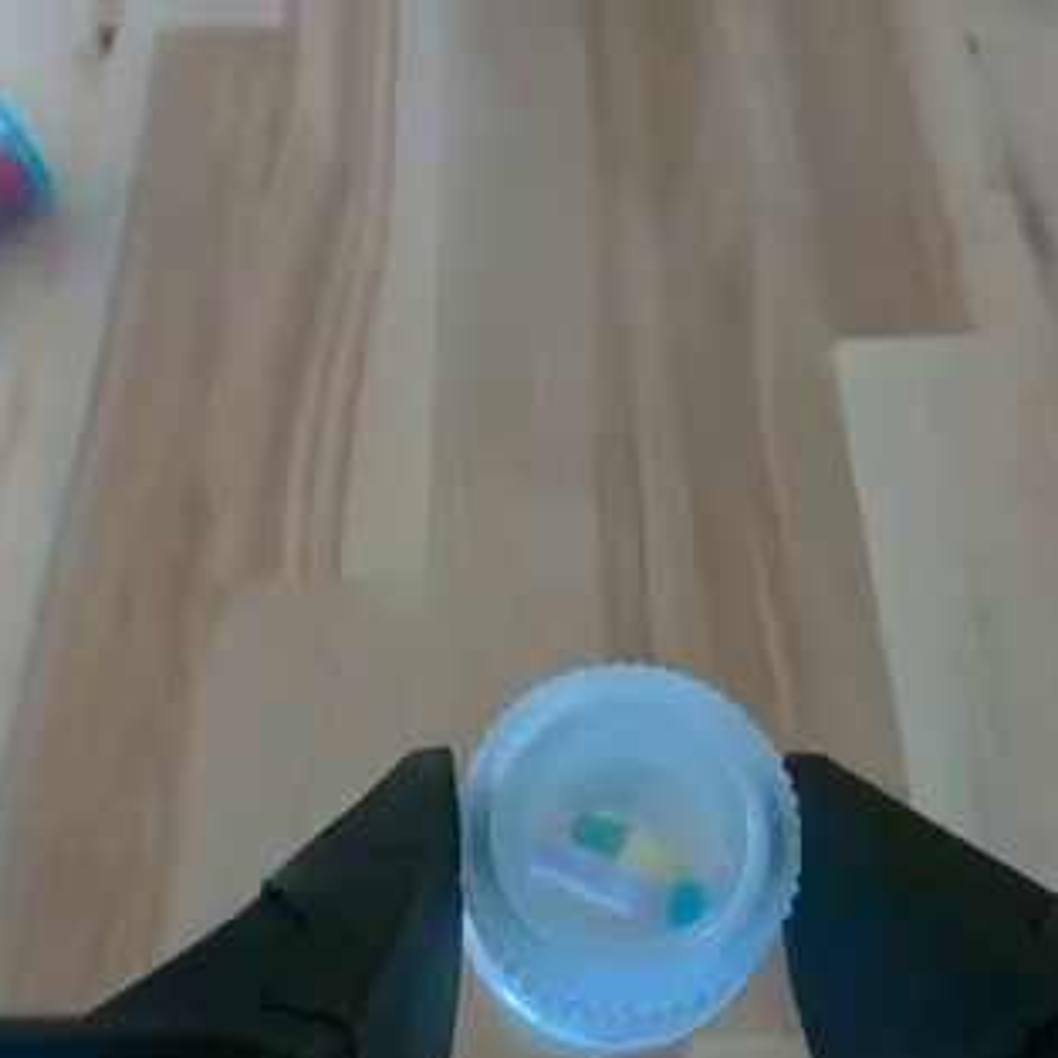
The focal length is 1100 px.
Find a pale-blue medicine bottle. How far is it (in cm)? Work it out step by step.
Pixel: (623, 887)
Edges: (630, 667), (630, 1052)
Span in pixels = 1052 - 667 = 385 px
Real span: about 3.6 cm
Depth = focal length * real span / span in pixels = 1100 * 3.6 / 385 = 10.3 cm
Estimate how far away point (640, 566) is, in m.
0.22
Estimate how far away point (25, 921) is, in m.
0.19
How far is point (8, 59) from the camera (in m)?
0.29
